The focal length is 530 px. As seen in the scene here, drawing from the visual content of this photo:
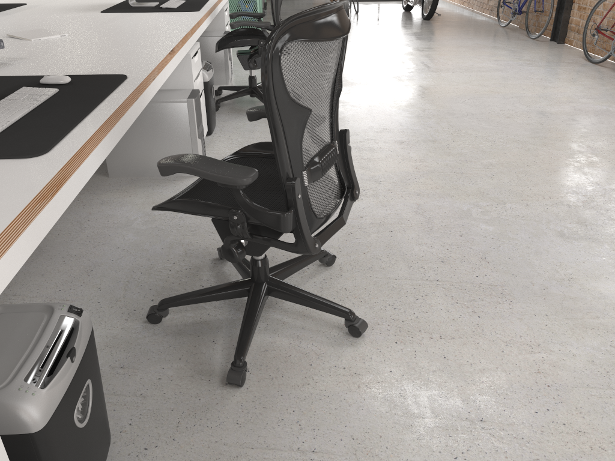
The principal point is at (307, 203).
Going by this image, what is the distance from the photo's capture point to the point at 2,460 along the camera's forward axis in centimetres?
94

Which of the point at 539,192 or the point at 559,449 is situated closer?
the point at 559,449

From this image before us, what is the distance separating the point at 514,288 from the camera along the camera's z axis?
2.09 meters

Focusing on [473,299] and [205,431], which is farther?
[473,299]

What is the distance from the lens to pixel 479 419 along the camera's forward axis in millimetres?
1526

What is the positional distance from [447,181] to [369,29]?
219 inches

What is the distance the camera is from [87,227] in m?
2.55

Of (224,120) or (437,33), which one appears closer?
(224,120)

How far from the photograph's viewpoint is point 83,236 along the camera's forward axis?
247 centimetres

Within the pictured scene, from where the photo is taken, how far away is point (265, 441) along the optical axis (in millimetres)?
1462

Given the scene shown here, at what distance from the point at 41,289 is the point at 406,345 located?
142 centimetres

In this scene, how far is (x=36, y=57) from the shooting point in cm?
235

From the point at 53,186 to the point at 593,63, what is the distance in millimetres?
6000

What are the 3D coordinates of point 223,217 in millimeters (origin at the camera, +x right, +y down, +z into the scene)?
(-246, 41, 1548)

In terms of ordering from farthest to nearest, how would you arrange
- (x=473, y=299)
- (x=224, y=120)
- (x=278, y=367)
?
(x=224, y=120) > (x=473, y=299) > (x=278, y=367)

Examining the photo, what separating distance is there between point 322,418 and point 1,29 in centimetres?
286

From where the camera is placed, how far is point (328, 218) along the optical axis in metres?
1.64

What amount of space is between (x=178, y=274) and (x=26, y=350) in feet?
3.49

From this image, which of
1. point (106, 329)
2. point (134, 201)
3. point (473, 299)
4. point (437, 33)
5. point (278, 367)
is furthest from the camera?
point (437, 33)

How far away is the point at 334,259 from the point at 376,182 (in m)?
0.88

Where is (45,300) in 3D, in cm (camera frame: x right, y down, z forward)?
(-100, 37, 204)

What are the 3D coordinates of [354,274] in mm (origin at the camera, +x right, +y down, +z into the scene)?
(191, 292, 2181)

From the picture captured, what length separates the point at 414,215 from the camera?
2.64 metres
